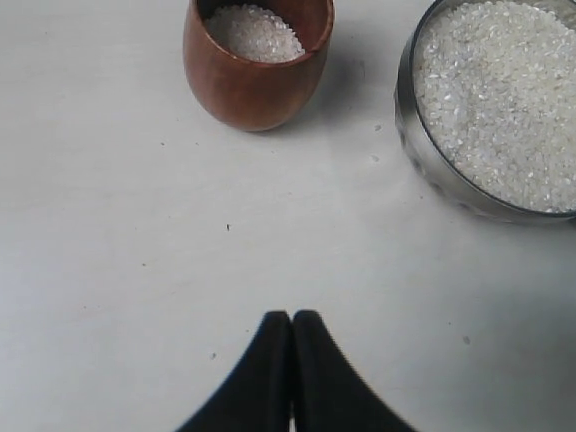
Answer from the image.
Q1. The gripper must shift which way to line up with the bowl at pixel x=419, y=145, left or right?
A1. Right.

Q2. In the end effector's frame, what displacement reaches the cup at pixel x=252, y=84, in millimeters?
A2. 18 millimeters left; 49 millimeters up; 139 millimeters forward.

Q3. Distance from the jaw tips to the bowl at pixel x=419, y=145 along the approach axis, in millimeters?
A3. 151 millimeters.

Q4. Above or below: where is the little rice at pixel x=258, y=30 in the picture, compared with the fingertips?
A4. Above.

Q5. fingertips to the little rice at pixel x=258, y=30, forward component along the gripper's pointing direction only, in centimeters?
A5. 19.5 centimeters.

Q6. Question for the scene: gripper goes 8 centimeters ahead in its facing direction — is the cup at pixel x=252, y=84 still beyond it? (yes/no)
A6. Yes.

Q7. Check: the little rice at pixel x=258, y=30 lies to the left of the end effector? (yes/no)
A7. Yes.

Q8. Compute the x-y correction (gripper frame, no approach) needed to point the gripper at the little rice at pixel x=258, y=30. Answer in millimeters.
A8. 17 millimeters left; 73 millimeters up.

